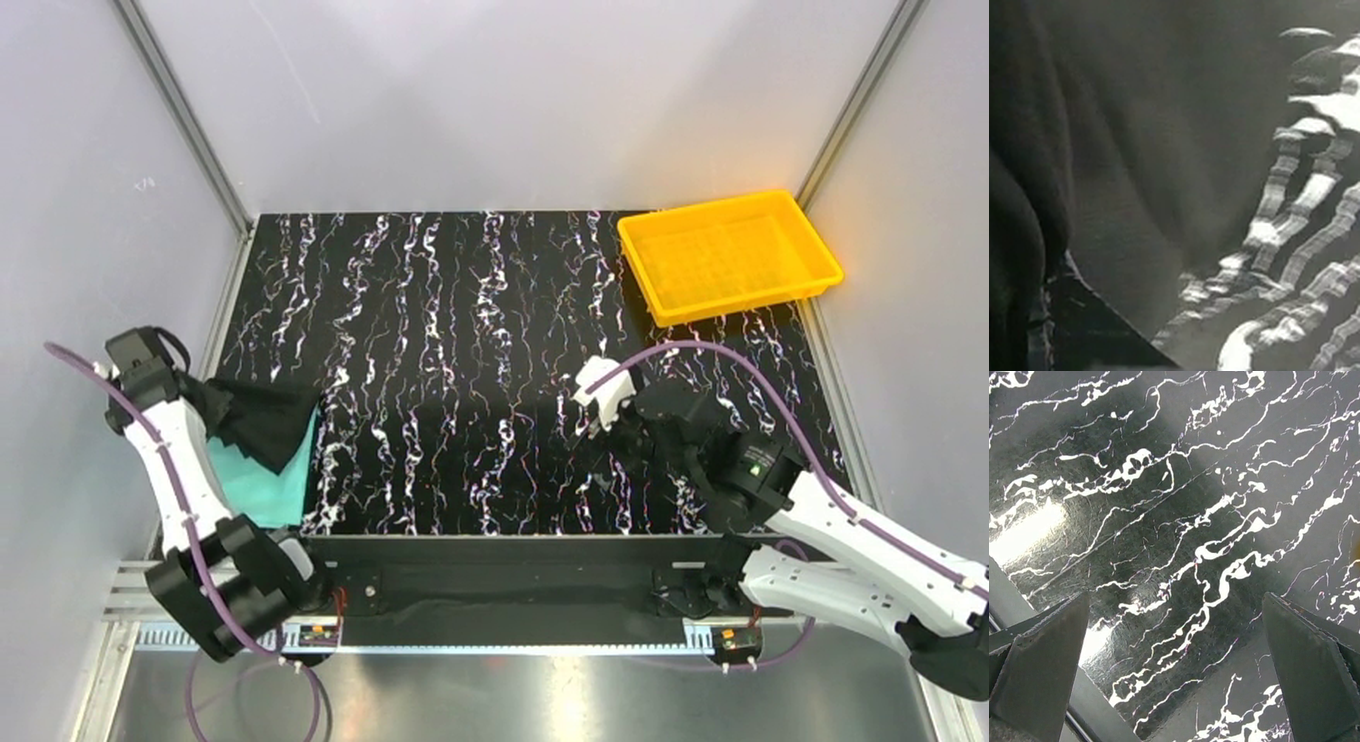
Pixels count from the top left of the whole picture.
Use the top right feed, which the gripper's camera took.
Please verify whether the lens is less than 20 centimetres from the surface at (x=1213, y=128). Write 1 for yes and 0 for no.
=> 0
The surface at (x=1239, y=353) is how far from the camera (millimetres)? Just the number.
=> 374
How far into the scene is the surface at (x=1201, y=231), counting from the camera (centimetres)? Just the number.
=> 33.2
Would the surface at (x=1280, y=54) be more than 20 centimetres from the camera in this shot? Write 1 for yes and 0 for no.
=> 1
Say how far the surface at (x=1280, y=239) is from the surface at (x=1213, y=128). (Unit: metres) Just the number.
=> 0.072
